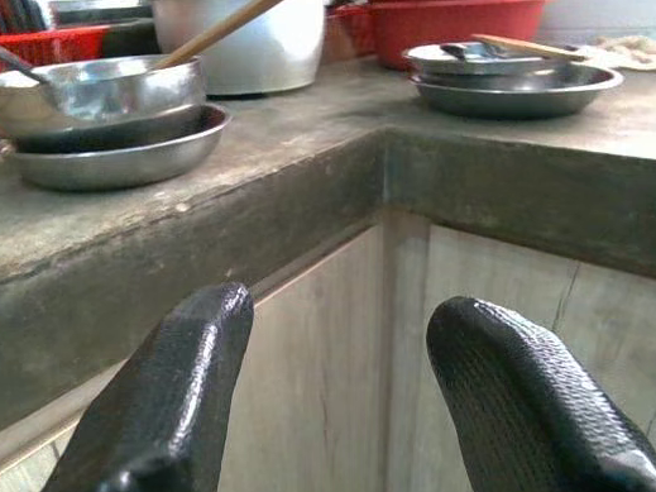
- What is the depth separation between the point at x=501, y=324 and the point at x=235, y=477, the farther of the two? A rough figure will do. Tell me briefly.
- 32 cm, approximately.
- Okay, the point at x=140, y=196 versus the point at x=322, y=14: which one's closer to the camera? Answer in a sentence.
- The point at x=140, y=196 is closer to the camera.
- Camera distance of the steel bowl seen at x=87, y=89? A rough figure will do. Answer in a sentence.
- It's about 28 cm away.
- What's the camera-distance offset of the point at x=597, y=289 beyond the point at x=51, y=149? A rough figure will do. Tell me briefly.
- 11 cm, approximately.
